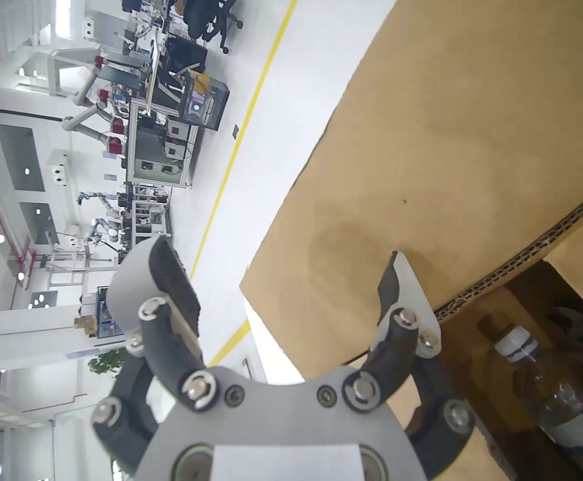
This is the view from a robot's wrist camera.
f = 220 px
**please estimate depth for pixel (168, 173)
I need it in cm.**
316.0

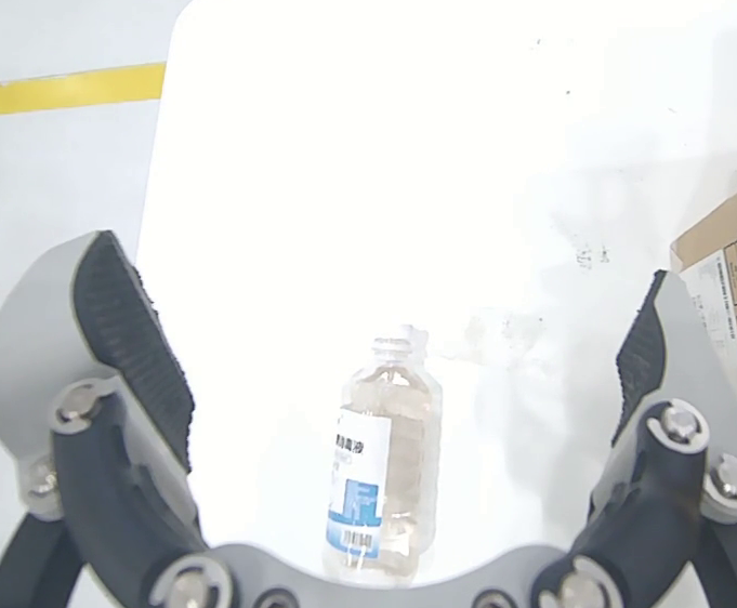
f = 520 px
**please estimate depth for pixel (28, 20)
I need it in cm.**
140.4

